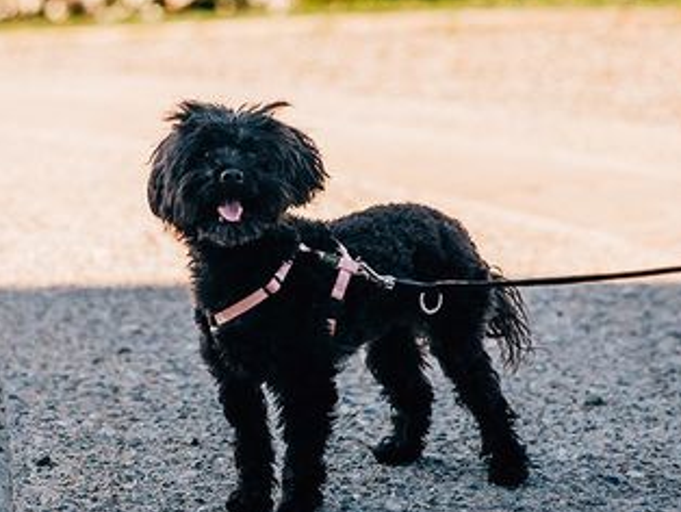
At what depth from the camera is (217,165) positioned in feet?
13.5

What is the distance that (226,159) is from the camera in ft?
13.6

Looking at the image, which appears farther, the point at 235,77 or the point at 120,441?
the point at 235,77

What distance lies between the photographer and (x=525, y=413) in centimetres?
548

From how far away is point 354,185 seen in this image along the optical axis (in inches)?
343

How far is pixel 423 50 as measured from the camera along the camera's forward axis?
13692 millimetres

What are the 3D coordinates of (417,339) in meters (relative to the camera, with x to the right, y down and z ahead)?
(0.23, 0.25, 5.07)

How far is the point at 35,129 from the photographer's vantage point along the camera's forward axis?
34.6 feet

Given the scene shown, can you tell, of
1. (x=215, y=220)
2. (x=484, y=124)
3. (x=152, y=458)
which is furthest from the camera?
(x=484, y=124)

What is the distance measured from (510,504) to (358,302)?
713 millimetres

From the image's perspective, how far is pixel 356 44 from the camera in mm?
14146

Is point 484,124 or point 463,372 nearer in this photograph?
point 463,372

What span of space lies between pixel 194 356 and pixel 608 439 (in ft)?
5.14

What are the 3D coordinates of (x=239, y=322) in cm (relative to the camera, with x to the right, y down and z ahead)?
(-26, 17, 430)

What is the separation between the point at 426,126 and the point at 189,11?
625 centimetres

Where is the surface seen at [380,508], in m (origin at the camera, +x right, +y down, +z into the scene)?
(0.11, 0.68, 4.62)

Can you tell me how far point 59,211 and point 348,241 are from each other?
4.01 metres

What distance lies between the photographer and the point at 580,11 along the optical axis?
15387mm

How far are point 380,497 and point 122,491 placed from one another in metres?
0.71

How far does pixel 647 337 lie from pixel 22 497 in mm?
2679

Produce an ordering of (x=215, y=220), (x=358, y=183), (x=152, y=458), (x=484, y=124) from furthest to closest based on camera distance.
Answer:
(x=484, y=124), (x=358, y=183), (x=152, y=458), (x=215, y=220)

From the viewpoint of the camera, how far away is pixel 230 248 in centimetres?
429
